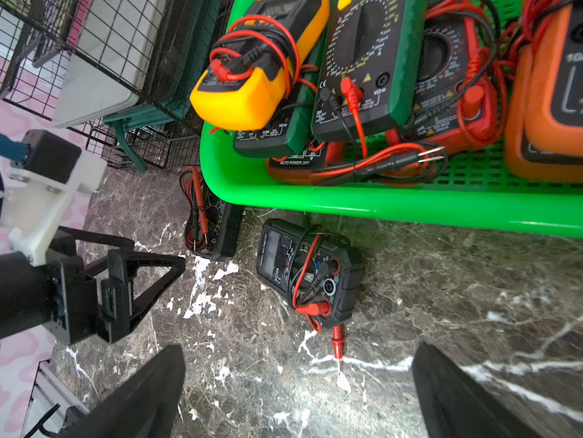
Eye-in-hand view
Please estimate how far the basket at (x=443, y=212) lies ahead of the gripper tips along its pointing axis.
5.4cm
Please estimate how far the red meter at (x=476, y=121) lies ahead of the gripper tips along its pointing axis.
11.7cm
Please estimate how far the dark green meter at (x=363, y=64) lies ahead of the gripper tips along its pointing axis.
14.2cm
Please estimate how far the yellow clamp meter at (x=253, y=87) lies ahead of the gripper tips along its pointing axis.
12.5cm
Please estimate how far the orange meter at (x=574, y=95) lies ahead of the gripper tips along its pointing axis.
6.1cm
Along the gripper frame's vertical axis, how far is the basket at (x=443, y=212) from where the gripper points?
up 3.4cm
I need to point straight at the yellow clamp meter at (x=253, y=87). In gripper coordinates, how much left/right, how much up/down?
left 3.2cm, up 8.8cm
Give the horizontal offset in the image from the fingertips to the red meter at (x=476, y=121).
right 12.2cm
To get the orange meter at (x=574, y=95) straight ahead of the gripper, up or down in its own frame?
up
